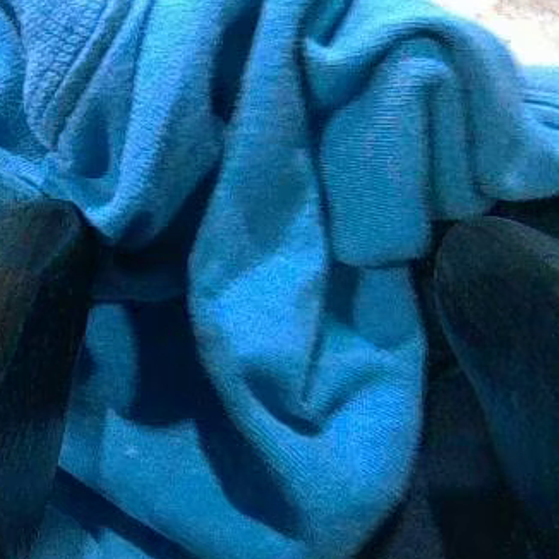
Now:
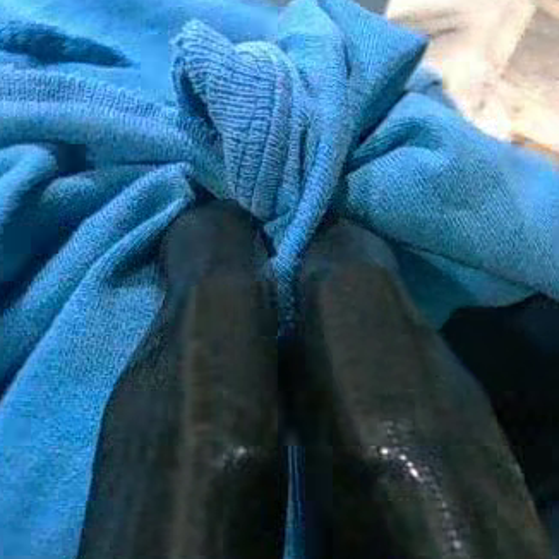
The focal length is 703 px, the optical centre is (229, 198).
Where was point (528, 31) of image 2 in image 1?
out of view
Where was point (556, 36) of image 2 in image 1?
out of view
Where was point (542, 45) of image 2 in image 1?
out of view
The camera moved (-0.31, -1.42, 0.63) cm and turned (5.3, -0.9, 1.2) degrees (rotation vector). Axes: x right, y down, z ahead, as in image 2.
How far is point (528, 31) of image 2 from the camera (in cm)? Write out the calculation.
Same point in image 1: out of view, so can't triangulate
Estimated depth ≈ 126.9 cm
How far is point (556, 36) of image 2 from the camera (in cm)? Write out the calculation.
Same point in image 1: out of view, so can't triangulate
Estimated depth ≈ 126.9 cm
